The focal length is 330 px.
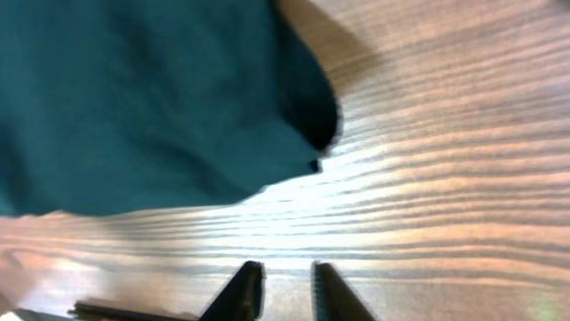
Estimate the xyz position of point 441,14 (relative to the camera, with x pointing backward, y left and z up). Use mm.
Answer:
(-123, -60, 56)

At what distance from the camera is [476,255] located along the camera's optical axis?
0.587 ft

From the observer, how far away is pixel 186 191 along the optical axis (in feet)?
0.67

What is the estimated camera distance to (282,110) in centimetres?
16.3

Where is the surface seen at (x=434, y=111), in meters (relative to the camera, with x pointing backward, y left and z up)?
(-0.145, -0.066, 0.022)

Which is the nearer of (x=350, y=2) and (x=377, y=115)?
(x=350, y=2)

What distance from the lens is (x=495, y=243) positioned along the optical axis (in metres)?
0.17

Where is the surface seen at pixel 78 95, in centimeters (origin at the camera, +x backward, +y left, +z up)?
(-18.2, 11.5, 3.6)

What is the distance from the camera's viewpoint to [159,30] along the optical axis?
15.9 centimetres

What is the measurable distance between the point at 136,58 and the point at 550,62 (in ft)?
0.59

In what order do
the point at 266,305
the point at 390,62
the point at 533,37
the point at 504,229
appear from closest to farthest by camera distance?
the point at 533,37 < the point at 390,62 < the point at 504,229 < the point at 266,305

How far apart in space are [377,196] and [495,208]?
57 mm

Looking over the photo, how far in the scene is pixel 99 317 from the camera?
493 millimetres

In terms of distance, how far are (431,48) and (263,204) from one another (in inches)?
5.54

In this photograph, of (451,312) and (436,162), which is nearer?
(436,162)

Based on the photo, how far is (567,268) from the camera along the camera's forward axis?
162 mm

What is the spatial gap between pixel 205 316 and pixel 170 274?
315 millimetres

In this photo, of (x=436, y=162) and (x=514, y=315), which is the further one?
(x=514, y=315)

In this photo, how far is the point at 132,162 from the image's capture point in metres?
0.19

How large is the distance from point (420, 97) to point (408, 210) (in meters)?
0.07

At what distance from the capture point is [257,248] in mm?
256

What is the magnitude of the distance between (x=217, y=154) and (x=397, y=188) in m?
0.10

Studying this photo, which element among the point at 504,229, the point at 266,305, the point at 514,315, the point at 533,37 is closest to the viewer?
the point at 533,37
